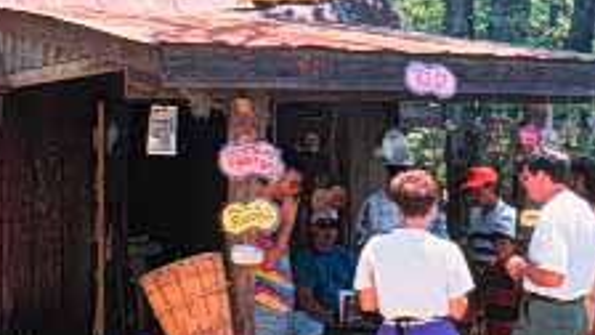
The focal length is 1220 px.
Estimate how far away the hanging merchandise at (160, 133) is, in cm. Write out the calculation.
Edge pixels: (163, 104), (161, 157)
Actual size ~ 30.3 cm
Size in the image = sqrt((163 - 161)**2 + (157 - 104)**2) = 53 px
Distance from the camera = focal length * actual size / size in the image = 1220 * 30.3 / 53 = 697.5 cm
